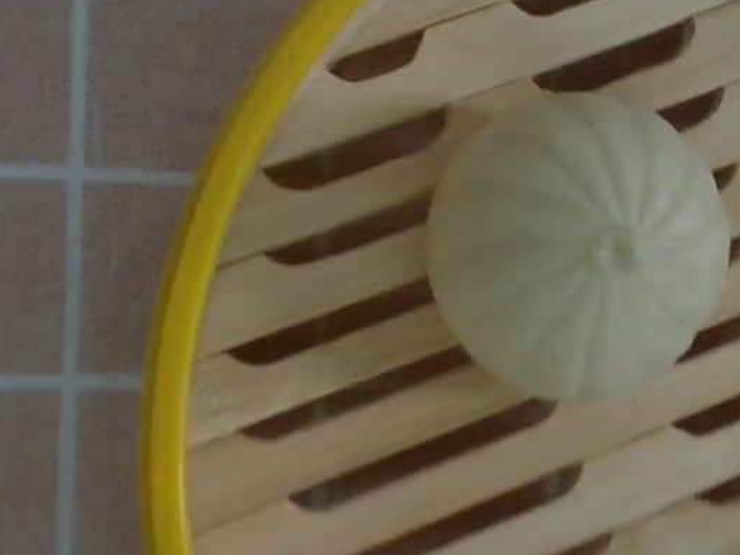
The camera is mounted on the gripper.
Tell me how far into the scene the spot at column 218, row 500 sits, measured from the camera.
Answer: About 21.3 centimetres.
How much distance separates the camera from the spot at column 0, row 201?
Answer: About 24.6 centimetres.
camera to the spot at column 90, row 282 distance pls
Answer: About 24.7 centimetres.
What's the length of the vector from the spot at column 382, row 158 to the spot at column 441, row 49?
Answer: About 2.2 centimetres.
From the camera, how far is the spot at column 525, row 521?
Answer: About 22.6 centimetres.
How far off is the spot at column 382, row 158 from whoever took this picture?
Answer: About 23.3 centimetres.
